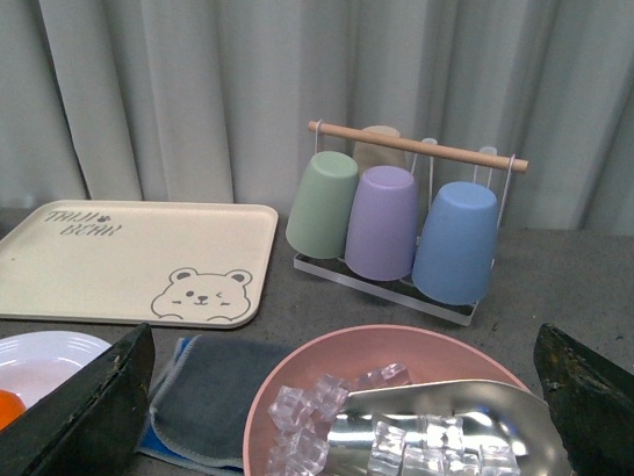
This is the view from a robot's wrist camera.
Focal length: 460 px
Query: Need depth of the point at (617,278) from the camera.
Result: 608 mm
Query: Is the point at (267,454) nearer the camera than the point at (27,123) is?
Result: Yep
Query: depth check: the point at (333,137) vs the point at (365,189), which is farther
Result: The point at (333,137)
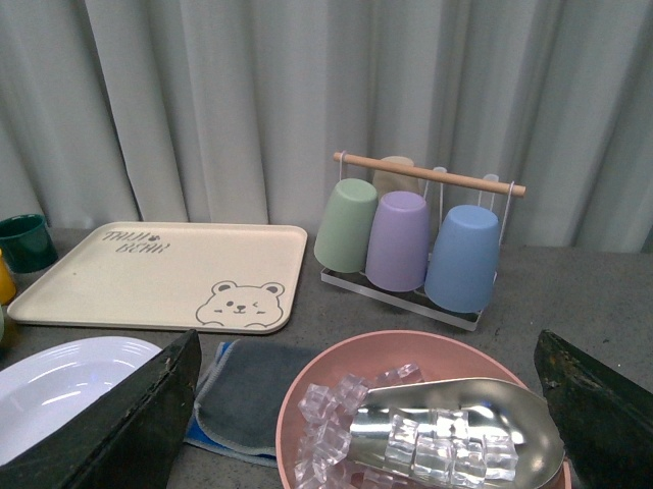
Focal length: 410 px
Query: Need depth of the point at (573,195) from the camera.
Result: 660 mm
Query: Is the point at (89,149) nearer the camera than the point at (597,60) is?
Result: Nope
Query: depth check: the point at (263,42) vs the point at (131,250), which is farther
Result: The point at (131,250)
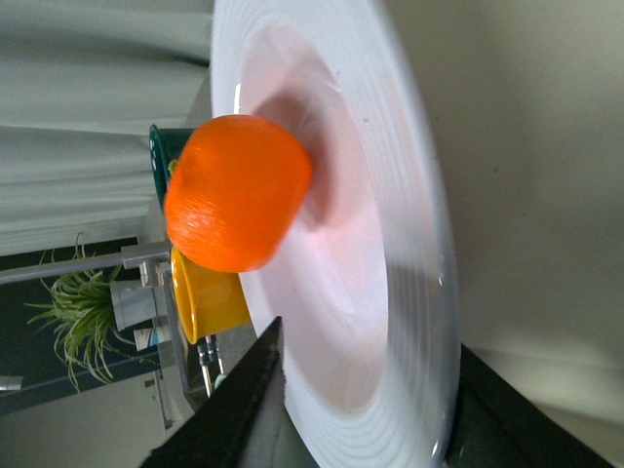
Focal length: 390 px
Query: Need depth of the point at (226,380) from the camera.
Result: 75 mm
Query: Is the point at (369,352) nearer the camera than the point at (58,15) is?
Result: Yep
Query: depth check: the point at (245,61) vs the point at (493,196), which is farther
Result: The point at (245,61)
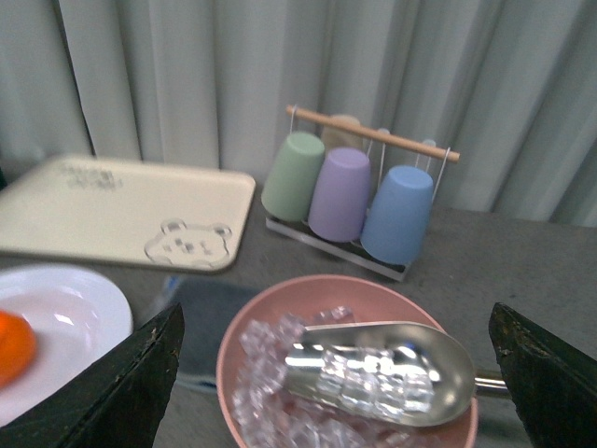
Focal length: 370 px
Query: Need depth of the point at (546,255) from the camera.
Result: 617 mm
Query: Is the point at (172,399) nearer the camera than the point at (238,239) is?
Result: Yep
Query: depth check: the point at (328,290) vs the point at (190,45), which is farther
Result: The point at (190,45)
